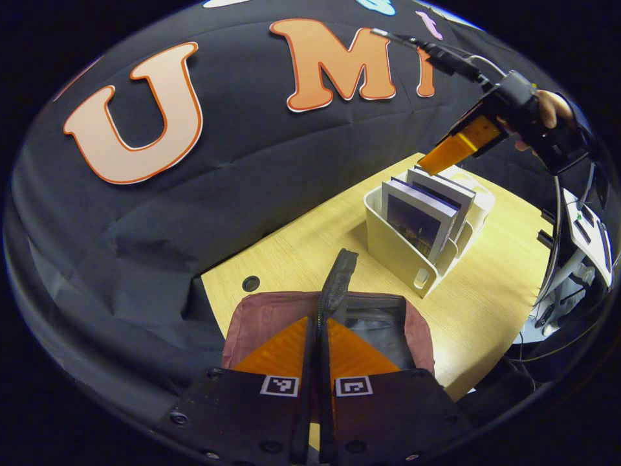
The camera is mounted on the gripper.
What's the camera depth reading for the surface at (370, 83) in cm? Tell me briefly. The surface at (370, 83) sits 40.3 centimeters from the camera.
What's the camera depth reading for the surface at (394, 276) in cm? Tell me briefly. The surface at (394, 276) sits 49.7 centimeters from the camera.
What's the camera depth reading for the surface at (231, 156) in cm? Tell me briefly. The surface at (231, 156) sits 39.0 centimeters from the camera.
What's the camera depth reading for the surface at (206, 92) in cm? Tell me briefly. The surface at (206, 92) sits 25.3 centimeters from the camera.
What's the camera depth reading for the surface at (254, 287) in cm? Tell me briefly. The surface at (254, 287) sits 55.1 centimeters from the camera.
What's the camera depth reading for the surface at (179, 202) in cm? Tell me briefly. The surface at (179, 202) sits 38.5 centimeters from the camera.
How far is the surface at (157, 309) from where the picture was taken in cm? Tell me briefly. The camera sees the surface at (157, 309) at a depth of 40.9 centimeters.
